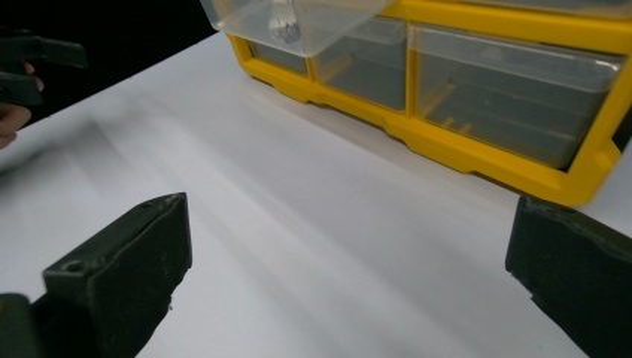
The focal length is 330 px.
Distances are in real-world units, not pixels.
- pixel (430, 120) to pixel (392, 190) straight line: 6.6cm
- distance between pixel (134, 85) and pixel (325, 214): 41.2cm
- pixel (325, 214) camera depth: 25.5cm
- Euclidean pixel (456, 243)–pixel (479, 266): 1.9cm
